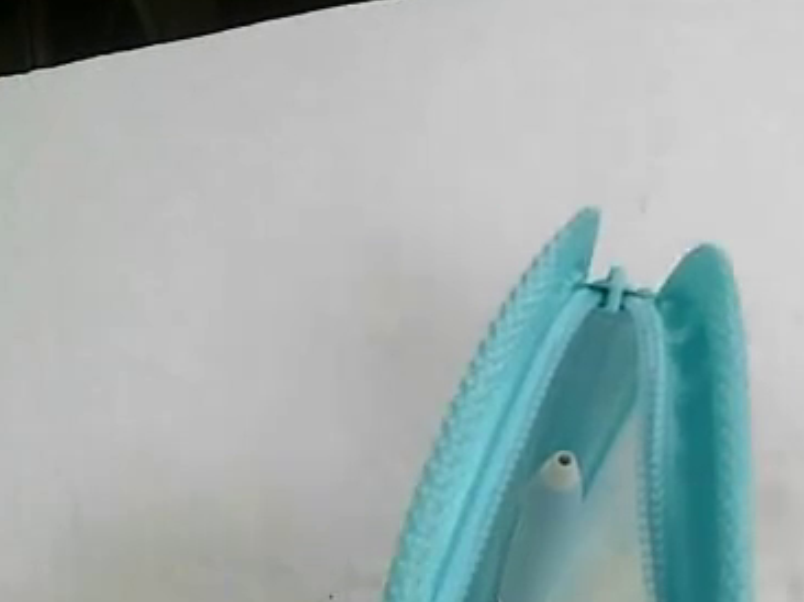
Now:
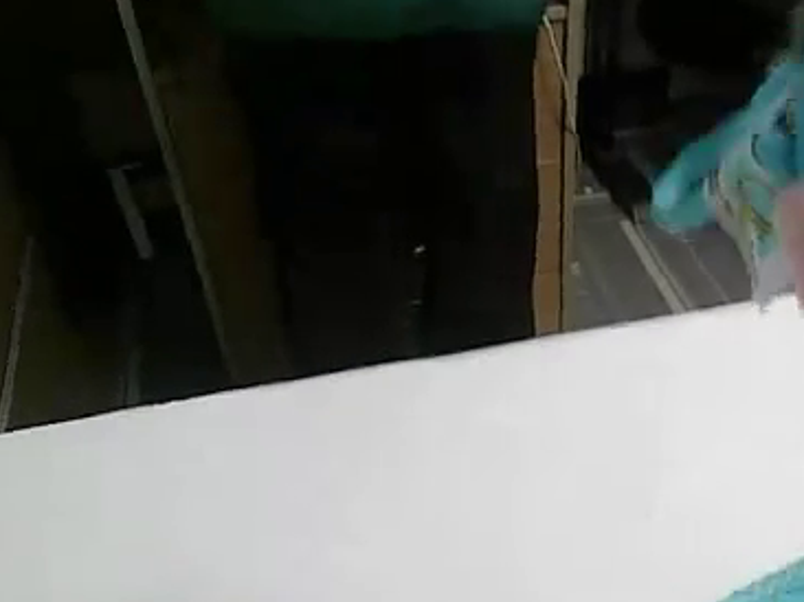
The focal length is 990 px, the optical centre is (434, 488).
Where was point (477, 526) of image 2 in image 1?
[444, 247]
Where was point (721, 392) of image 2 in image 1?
[757, 62]
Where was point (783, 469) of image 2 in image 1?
out of view
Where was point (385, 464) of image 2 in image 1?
[327, 165]
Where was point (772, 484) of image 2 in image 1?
out of view
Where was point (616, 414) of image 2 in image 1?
[621, 94]
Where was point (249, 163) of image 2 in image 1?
out of view
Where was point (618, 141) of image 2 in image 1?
out of view
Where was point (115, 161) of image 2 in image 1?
out of view
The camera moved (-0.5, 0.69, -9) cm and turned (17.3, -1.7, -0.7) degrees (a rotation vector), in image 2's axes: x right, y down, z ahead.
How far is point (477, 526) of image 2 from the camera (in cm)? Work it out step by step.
In image 1: (444, 247)
Lens distortion: small
With the camera's turn undone = (444, 247) rotated by (-17.3, 1.7, 0.7) degrees = (474, 551)
Shift in y = 551 - 526 = 25 px
Pixels from centre = 551 - 488 = 63 px
Depth = (focal length * move down - pixels from centre * move ahead) / shift = (990 * 0.69 - 63 * (-9)) / 25 = (683.1 - (-567)) / 25 = 1250.1 / 25 = 50.0 cm
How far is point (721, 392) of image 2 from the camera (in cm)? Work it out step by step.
In image 1: (757, 62)
Lens distortion: small
With the camera's turn undone = (757, 62) rotated by (-17.3, 1.7, 0.7) degrees = (767, 386)
Shift in x = 767 - 721 = 46 px
Pixels from centre = 767 - 434 = 333 px
Depth = (focal length * move right - pixels from centre * move ahead) / shift = (990 * (-0.5) - 333 * (-9)) / 46 = (-495 - (-2997)) / 46 = 2502 / 46 = 54.4 cm
